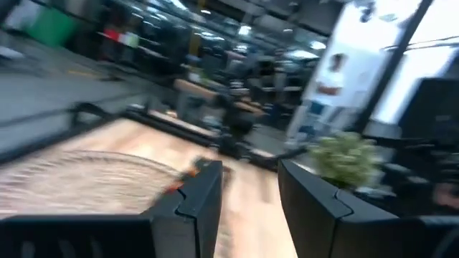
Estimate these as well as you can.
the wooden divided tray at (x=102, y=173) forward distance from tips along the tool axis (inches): 11
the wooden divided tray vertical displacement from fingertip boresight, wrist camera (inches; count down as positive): 7
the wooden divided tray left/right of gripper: left
